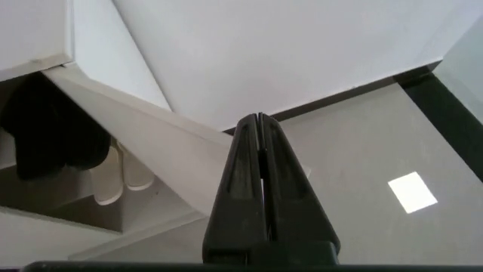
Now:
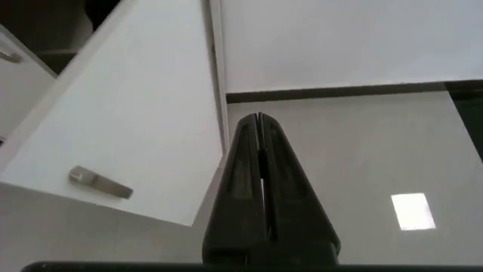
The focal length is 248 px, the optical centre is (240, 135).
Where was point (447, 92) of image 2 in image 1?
[397, 84]
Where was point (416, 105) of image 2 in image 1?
[373, 103]
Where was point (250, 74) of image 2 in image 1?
[207, 119]
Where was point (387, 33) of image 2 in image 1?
[321, 50]
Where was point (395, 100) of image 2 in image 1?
[352, 104]
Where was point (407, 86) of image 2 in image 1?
[359, 88]
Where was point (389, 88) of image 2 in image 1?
[343, 95]
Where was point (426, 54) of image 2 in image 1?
[364, 57]
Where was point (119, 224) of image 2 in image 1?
out of view
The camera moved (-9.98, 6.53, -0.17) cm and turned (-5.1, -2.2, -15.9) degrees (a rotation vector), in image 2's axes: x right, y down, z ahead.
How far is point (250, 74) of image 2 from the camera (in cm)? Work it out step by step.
In image 1: (207, 119)
Lens distortion: small
Corrected for the turn = (207, 119) rotated by (5.1, 2.2, 15.9) degrees = (225, 90)
Disparity in x = 225 - 250 = -25 px
Pixels from centre = 225 - 240 = -15 px
Depth = (focal length * move right - pixels from centre * move ahead) / disparity = (248 * (-9.98) - (-15) * (-0.17)) / (-25) = (-2475.04 - 2.55) / (-25) = -2477.59 / (-25) = 99.1 cm
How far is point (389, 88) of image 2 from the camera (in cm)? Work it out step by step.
In image 1: (343, 95)
Lens distortion: small
Corrected for the turn = (343, 95) rotated by (5.1, 2.2, 15.9) degrees = (366, 104)
Disparity in x = 366 - 389 = -23 px
Pixels from centre = 366 - 240 = 126 px
Depth = (focal length * move right - pixels from centre * move ahead) / disparity = (248 * (-9.98) - 126 * (-0.17)) / (-23) = (-2475.04 - (-21.42)) / (-23) = -2453.62 / (-23) = 106.7 cm
